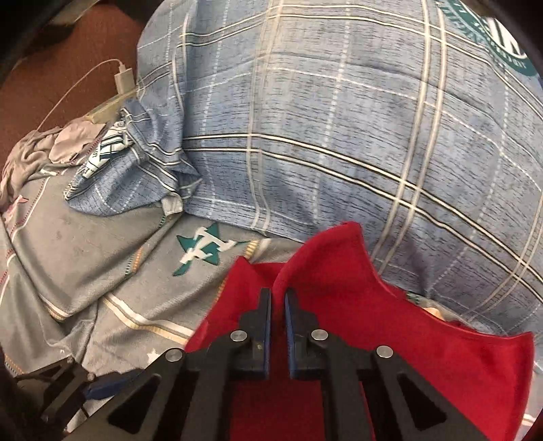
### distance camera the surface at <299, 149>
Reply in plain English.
166 mm from the camera.

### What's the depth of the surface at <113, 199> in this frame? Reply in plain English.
Its depth is about 213 mm.

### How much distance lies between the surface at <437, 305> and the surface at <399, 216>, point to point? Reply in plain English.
My estimate is 117 mm.

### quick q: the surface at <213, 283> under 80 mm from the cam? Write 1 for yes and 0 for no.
0

